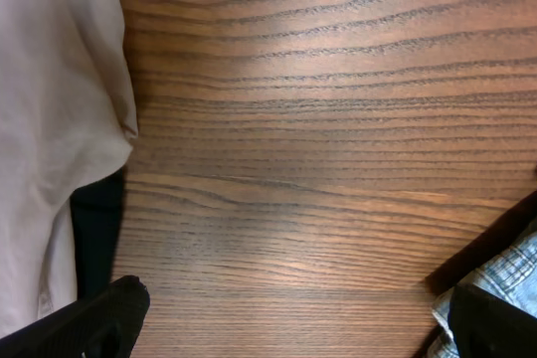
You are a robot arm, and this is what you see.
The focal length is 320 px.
Rotating the image by a full turn, which half holds the beige garment @ column 57, row 97, right or left? Answer in JSON.
Answer:
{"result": "left"}
If the camera had to dodge the black garment @ column 96, row 198, which way should it dodge, right or left? Answer in JSON.
Answer:
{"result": "right"}
